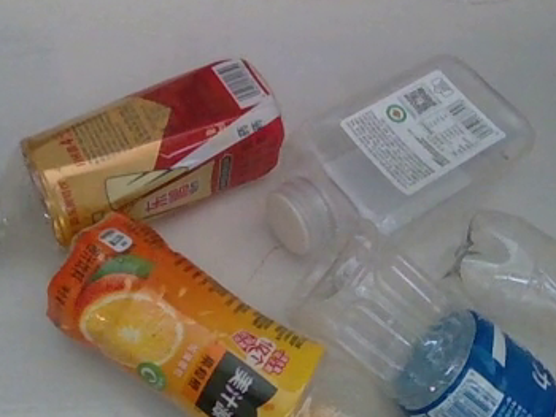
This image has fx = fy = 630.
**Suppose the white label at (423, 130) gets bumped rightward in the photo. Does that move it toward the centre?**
no

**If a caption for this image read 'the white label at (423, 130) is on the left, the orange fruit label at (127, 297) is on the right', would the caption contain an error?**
yes

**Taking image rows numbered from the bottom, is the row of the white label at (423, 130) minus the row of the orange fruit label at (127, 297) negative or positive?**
positive

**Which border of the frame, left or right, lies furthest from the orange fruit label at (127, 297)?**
right

